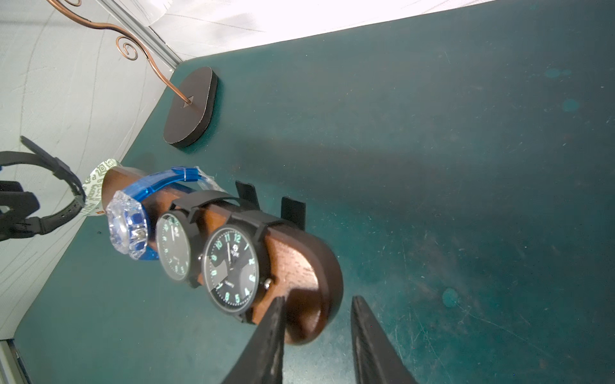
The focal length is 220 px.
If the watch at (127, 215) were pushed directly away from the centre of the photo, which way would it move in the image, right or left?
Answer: left
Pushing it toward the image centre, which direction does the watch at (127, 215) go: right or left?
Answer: right
